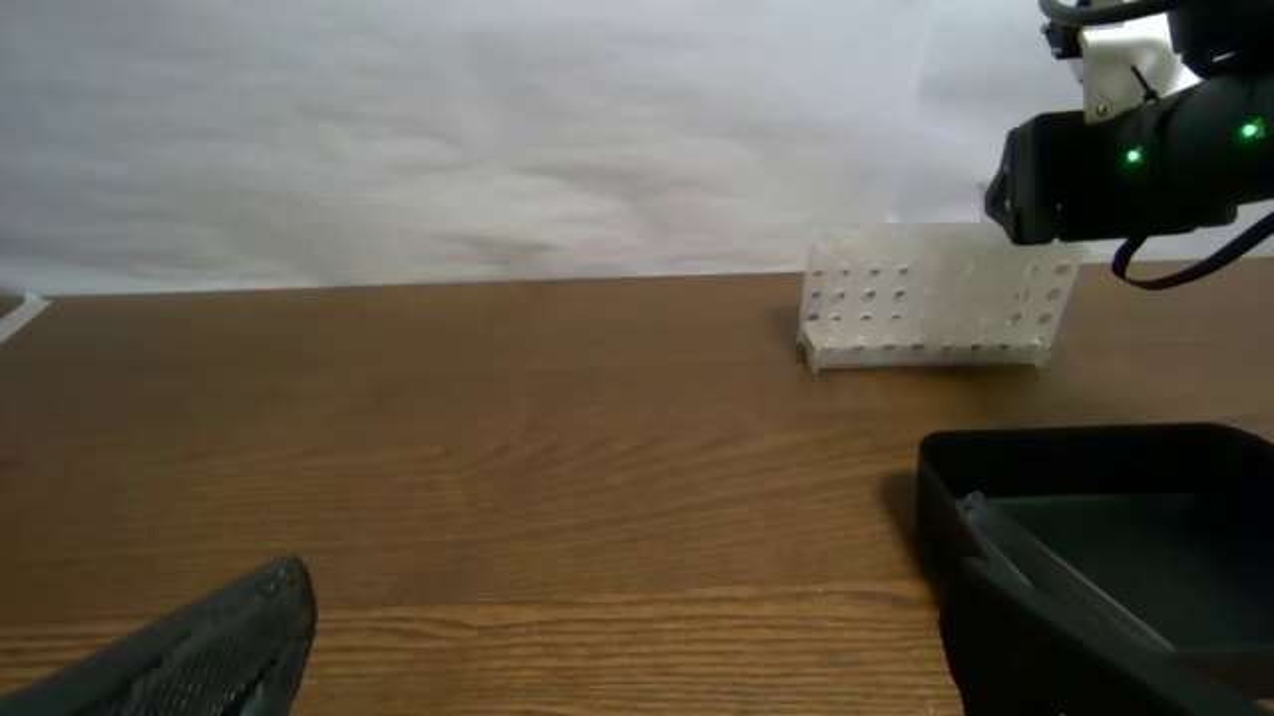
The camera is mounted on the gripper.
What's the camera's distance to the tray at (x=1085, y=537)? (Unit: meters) Around 0.334 m
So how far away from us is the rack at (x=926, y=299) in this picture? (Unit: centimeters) Around 45.9 cm
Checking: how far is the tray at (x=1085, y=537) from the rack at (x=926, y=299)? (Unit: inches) Around 7.3 in
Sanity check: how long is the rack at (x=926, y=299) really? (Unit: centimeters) Around 18.7 cm
